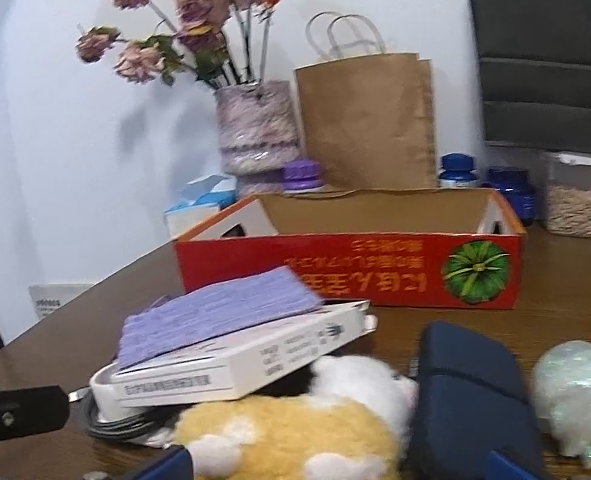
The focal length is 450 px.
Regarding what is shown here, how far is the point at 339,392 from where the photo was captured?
0.662 ft

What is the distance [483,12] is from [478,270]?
1.299ft

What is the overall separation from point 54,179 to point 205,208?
609 mm

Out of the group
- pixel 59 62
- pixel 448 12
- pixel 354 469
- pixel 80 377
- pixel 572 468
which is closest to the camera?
pixel 354 469

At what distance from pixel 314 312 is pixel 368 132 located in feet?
1.479

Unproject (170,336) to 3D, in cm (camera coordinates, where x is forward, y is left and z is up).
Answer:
(29.5, 8.6, -6.2)

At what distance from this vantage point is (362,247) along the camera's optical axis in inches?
15.11

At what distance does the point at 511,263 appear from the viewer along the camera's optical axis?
34.9 centimetres

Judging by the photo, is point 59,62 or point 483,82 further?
point 59,62

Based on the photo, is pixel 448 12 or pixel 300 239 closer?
pixel 300 239

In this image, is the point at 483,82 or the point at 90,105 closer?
the point at 483,82

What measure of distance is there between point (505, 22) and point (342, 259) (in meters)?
0.419

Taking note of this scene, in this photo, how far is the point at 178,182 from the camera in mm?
922

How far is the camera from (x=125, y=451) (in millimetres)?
248

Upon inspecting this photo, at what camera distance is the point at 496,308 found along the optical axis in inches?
14.45

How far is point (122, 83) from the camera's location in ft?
2.964

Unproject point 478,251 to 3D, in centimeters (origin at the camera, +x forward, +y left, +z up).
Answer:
(35.5, -15.1, -0.5)

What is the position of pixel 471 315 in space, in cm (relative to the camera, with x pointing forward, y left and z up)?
(36.1, -15.0, -6.1)

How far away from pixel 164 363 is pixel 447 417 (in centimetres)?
14.0

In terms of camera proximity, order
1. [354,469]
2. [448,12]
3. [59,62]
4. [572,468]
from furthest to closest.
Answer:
1. [59,62]
2. [448,12]
3. [572,468]
4. [354,469]

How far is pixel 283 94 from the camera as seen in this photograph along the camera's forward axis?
697 mm

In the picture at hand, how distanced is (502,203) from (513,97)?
18.5 centimetres

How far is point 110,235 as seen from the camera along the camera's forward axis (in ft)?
3.422
